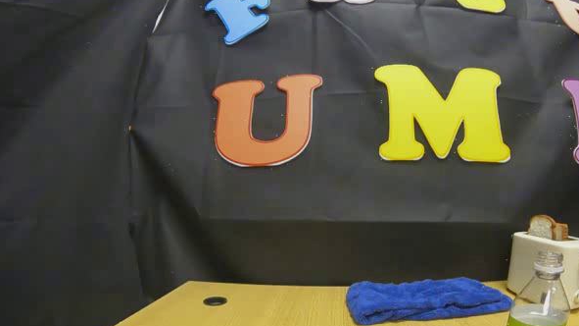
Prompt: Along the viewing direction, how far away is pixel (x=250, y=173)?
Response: About 0.764 m from the camera.

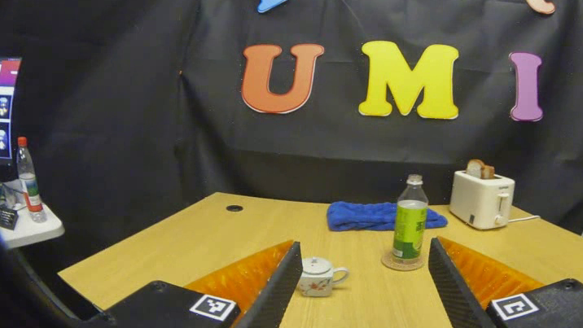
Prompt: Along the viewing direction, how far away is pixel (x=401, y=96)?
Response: About 0.731 m from the camera.

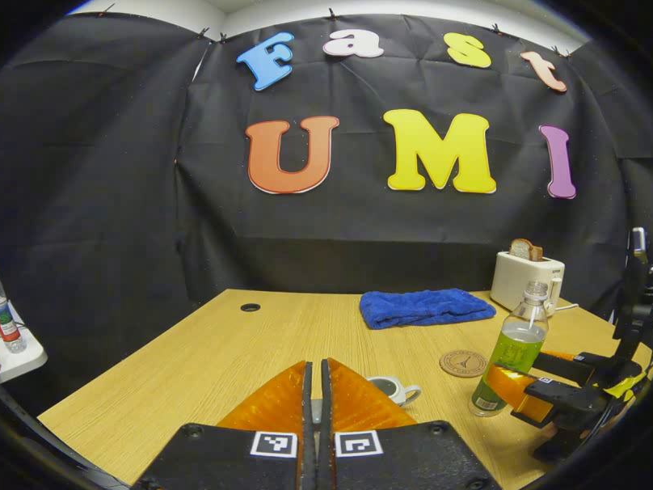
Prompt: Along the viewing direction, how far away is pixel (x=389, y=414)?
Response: About 0.079 m from the camera.

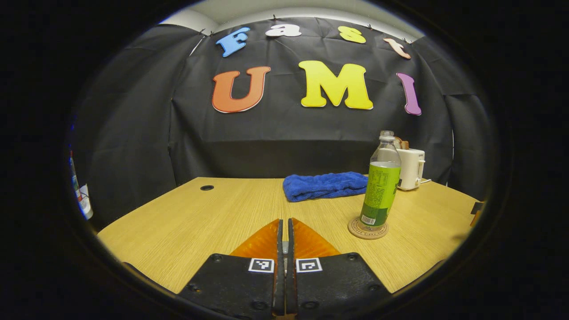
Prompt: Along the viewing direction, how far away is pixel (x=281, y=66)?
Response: About 0.521 m from the camera.

